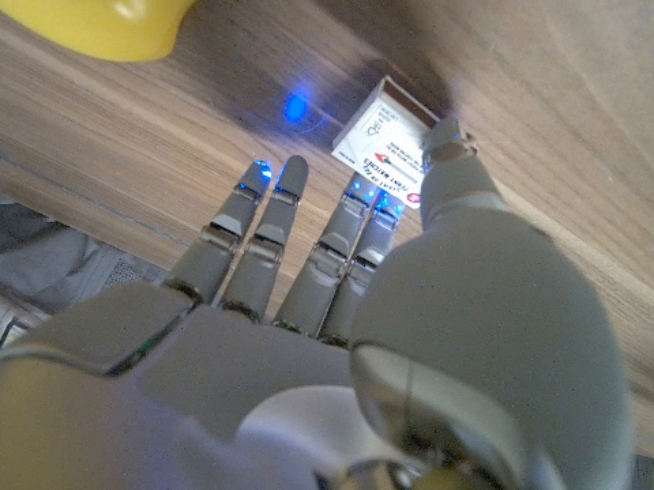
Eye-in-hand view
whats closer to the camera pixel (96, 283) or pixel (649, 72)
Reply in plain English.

Looking at pixel (96, 283) and pixel (649, 72), the camera sits closer to pixel (649, 72).

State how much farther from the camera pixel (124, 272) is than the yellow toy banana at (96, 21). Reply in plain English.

Pixel (124, 272) is more remote from the camera than the yellow toy banana at (96, 21) by 49.7 centimeters.

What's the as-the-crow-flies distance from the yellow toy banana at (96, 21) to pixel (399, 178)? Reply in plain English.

Measured point to point, the yellow toy banana at (96, 21) and pixel (399, 178) are 13.5 centimeters apart.

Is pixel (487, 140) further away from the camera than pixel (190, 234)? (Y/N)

N

